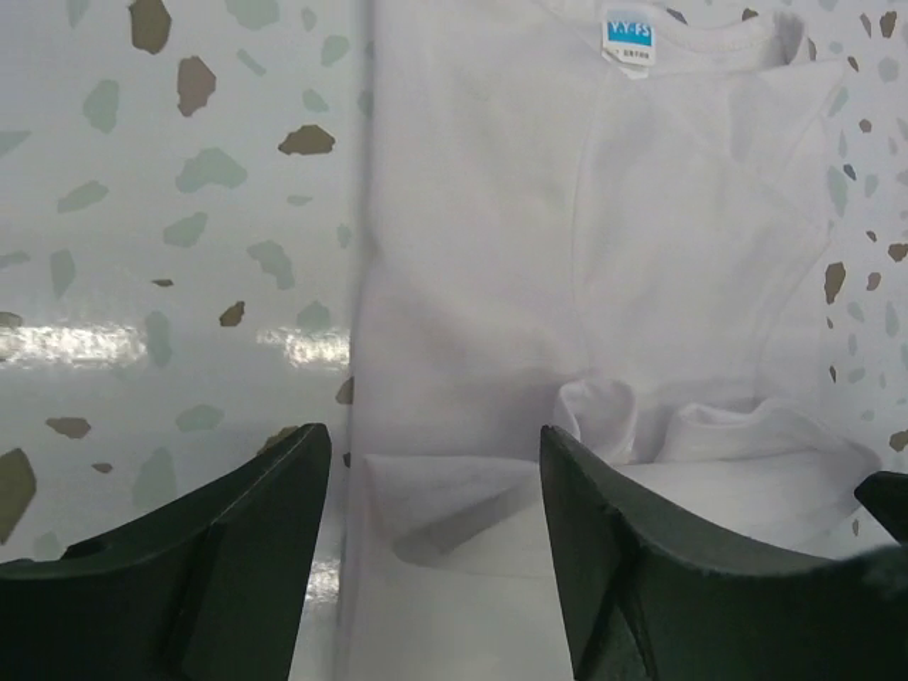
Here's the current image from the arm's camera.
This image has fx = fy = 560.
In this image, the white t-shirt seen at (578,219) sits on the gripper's right.
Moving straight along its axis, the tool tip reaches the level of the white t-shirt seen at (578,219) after 0.116 metres.
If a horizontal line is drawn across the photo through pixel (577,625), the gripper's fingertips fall above it.
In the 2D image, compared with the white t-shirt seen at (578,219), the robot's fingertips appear lower.
